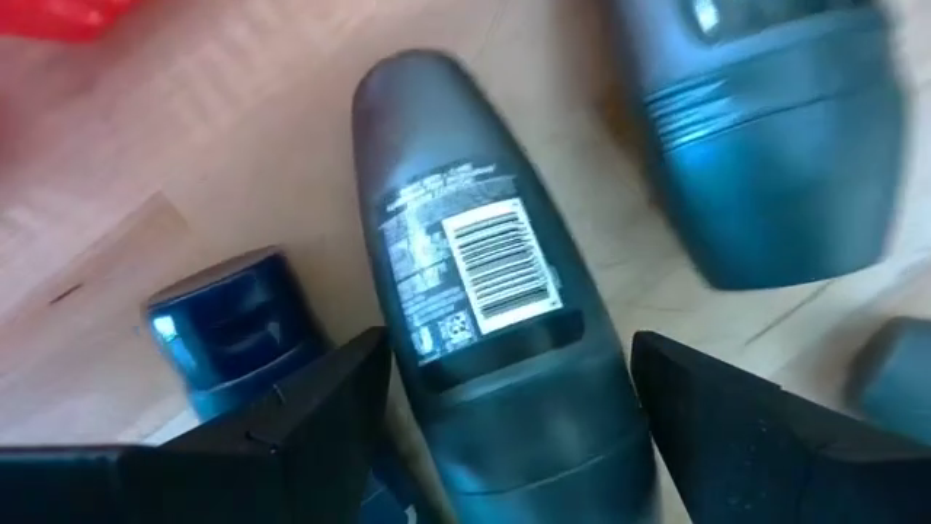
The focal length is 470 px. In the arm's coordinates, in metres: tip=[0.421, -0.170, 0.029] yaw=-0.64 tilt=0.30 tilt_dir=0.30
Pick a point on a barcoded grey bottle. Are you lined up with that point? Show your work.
Barcoded grey bottle: at (464, 262)
Going straight down, the gripper lands at: (513, 348)
Offset right in the image ≈ -0.015 m
Offset up in the image ≈ 0.023 m
Image right, in the arm's axes = (cos(yaw), sin(yaw)) = (cos(-0.64), sin(-0.64)) = (0.802, -0.597)
Image up, in the arm's axes = (-sin(yaw), cos(yaw)) = (0.597, 0.802)
Move = offset right × image right + offset up × image up = -0.015 × (0.802, -0.597) + 0.023 × (0.597, 0.802) = (0.002, 0.027) m
Target = tip + move = (0.421, -0.170) + (0.002, 0.027) = (0.423, -0.143) m
Distance to move = √(0.002² + 0.027²) = 0.027 m
Lined up (within 0.02 m)? 0.027 ≥ 0.02, so no
